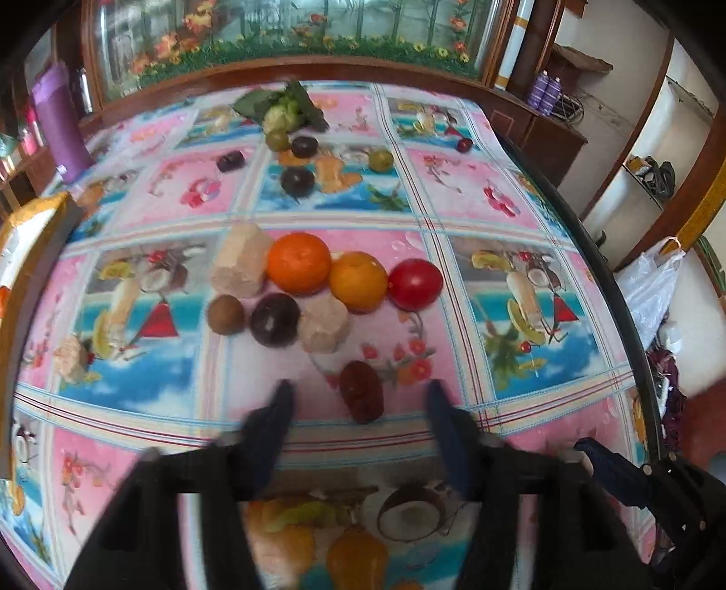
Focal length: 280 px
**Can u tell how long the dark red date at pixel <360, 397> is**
about 3.0 cm

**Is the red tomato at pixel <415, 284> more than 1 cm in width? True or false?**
true

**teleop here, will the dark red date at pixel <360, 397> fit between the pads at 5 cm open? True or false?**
true

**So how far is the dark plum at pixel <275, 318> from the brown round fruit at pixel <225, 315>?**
about 2.7 cm

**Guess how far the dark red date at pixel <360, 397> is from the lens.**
about 12.1 cm

